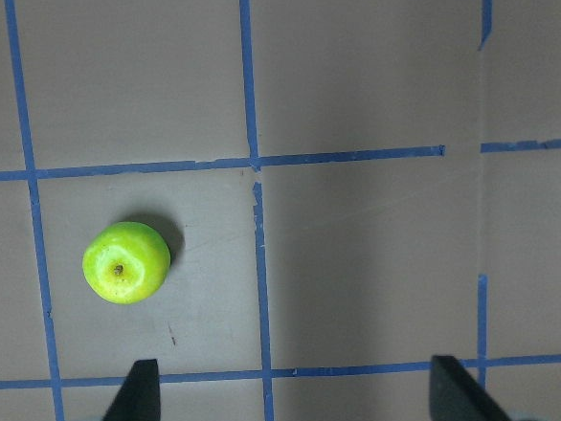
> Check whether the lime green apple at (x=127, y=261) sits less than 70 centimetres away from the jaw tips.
yes
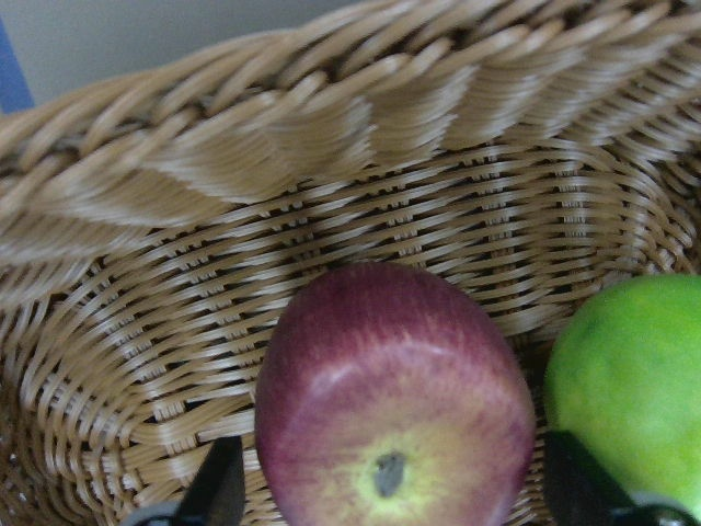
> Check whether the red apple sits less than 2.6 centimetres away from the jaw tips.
no
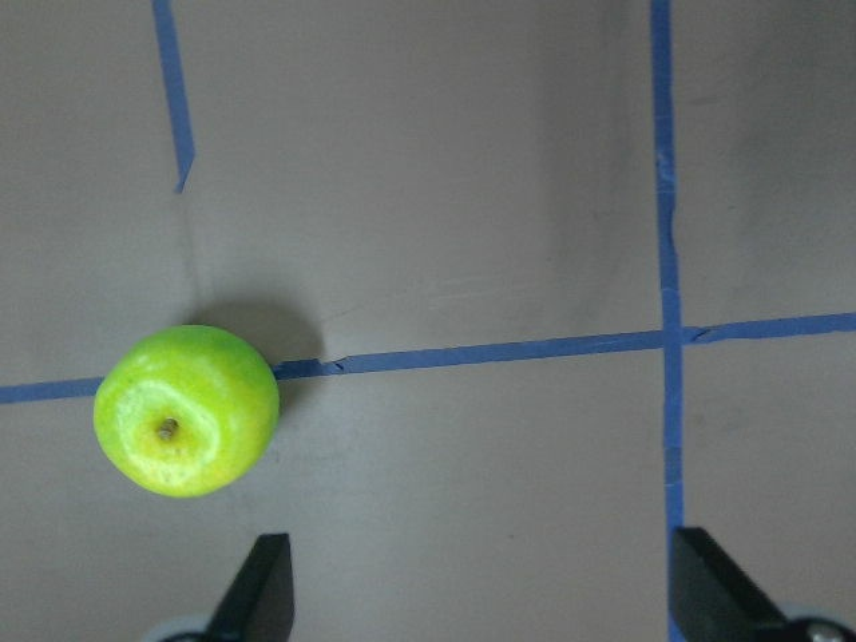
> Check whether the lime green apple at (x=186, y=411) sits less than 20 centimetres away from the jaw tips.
yes
